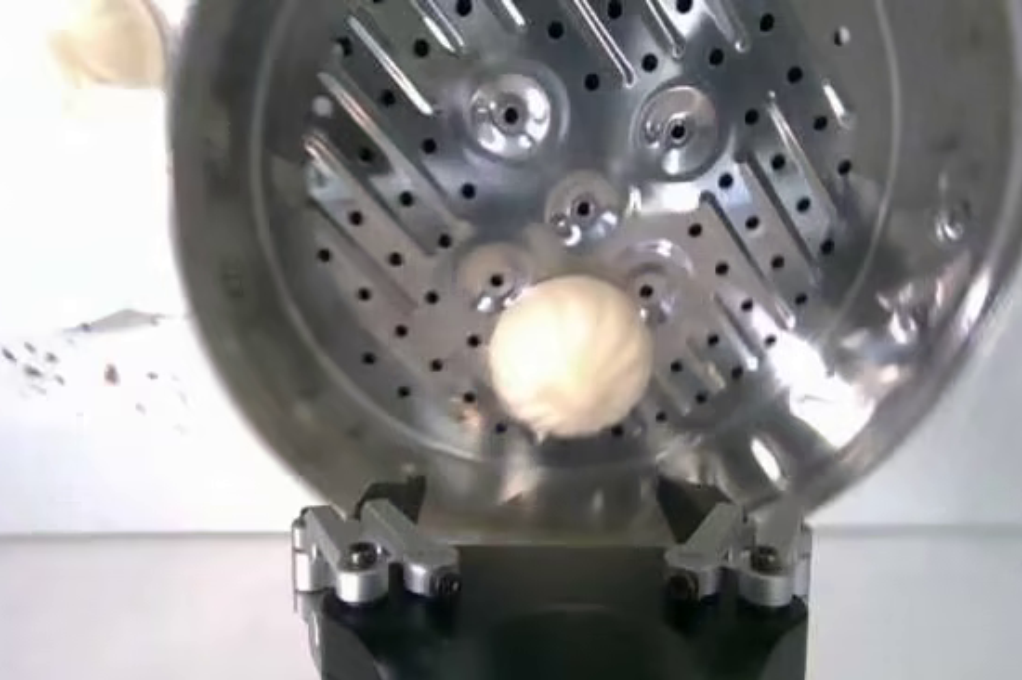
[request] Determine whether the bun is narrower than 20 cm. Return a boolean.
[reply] True
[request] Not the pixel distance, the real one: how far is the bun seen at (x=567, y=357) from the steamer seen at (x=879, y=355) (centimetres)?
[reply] Somewhere around 13.6 cm.
